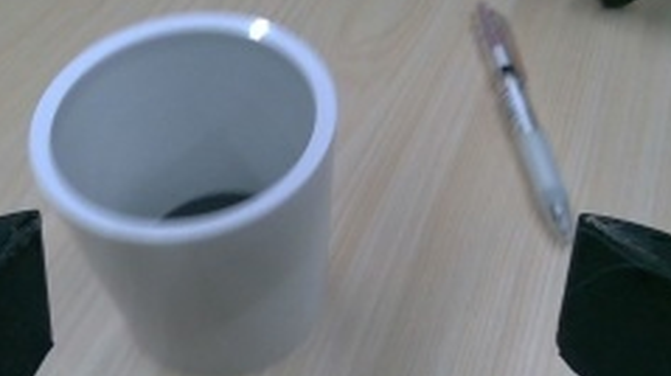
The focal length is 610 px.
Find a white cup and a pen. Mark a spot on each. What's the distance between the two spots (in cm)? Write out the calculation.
White cup: at (186, 122), depth ≈ 21.4 cm
Pen: at (495, 43), depth ≈ 30.0 cm
Gap across the image ≈ 15.3 cm
Depth gap = 30.0 - 21.4 = 8.6 cm
Straight-line distance = sqrt(gap across the image^2 + depth gap^2) = sqrt(15.3^2 + 8.6^2) = 17.6 cm
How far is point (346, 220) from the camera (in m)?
0.258
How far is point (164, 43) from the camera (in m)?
0.195
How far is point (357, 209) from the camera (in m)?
0.261
